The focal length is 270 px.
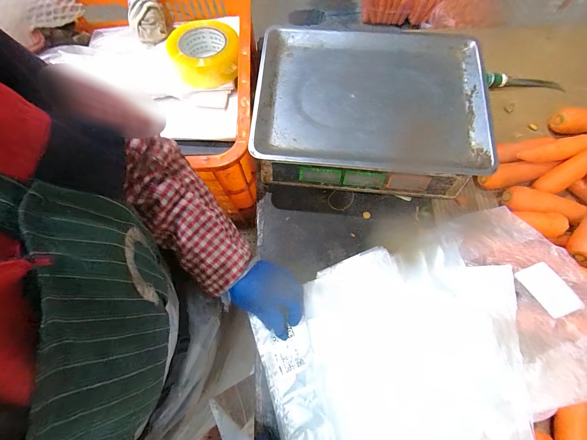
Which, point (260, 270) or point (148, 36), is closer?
point (260, 270)

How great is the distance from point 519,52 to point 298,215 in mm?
580

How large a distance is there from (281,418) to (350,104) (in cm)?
45.2

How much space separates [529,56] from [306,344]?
2.339ft

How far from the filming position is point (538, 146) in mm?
405

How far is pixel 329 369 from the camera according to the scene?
0.36 m

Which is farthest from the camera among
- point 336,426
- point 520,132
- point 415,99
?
point 520,132

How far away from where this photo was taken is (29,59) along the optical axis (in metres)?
0.19

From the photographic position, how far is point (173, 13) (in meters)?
0.56

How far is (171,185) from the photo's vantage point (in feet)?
1.00

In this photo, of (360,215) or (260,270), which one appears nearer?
(260,270)

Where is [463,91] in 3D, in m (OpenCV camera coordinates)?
(0.254, -0.192, 0.396)

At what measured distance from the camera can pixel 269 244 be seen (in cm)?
42.9

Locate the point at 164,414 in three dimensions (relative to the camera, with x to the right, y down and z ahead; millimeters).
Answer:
(-146, 221, 301)

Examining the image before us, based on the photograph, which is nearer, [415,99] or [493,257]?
[493,257]

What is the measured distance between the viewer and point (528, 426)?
29.9 centimetres

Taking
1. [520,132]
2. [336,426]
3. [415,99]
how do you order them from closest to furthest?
[336,426] < [415,99] < [520,132]

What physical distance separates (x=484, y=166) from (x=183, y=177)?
38.5 centimetres

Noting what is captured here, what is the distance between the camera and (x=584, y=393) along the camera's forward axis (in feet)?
0.91

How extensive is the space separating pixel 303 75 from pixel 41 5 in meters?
0.47

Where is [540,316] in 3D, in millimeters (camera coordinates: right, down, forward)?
(285, 112, 306)

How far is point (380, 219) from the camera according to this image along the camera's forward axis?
17.49 inches

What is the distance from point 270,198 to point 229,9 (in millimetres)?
413
